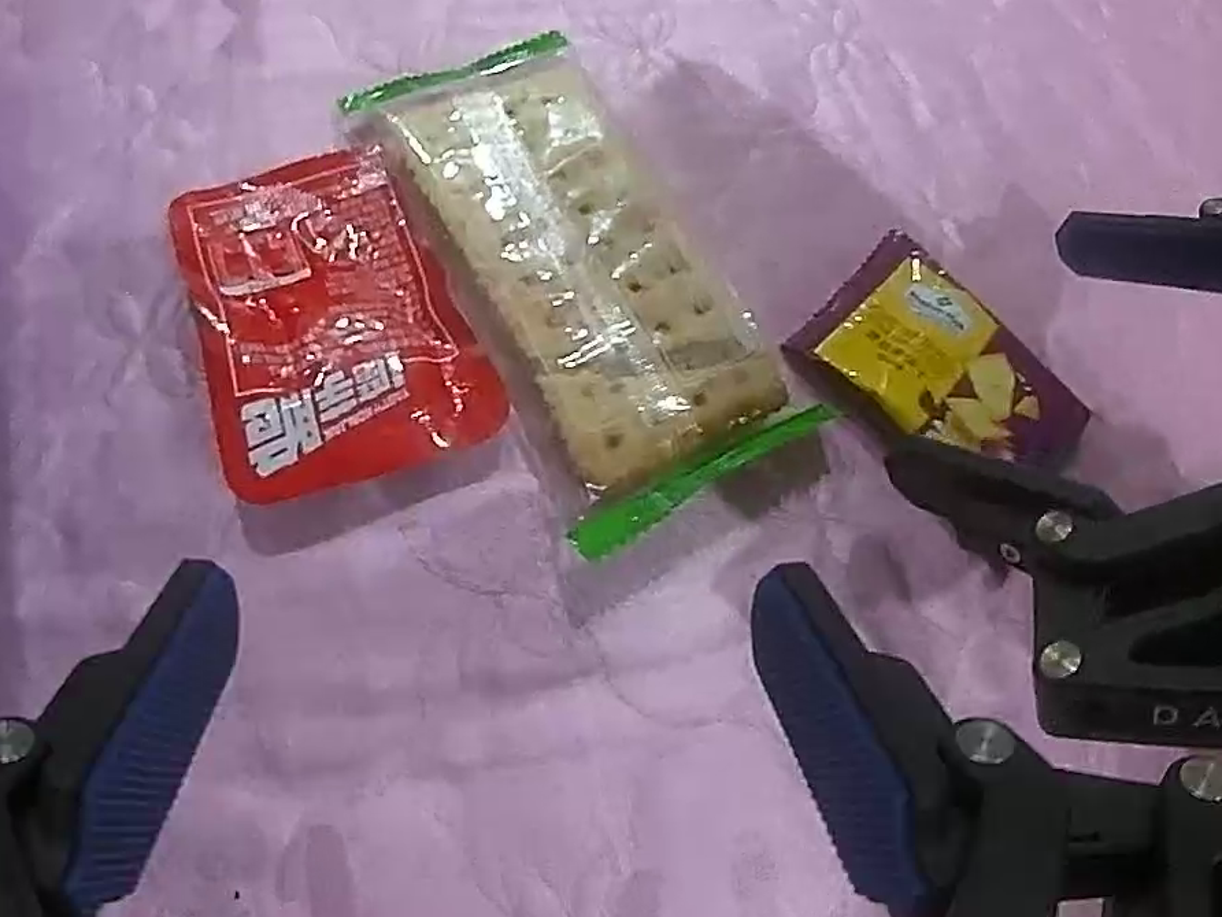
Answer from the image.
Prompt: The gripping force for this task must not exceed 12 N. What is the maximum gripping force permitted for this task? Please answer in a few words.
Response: 12 N at most.

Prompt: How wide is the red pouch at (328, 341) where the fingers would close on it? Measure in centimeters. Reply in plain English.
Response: I'd say 5.5 cm.

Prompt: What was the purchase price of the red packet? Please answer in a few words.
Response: It cannot be determined from the photo.

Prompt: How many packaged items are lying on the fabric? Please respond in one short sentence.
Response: There are three packaged items on the fabric.

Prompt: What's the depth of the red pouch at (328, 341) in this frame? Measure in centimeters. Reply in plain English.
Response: It's roughly 17.4 cm from the lens.

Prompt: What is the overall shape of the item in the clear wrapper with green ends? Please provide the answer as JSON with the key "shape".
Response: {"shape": "rectangular"}

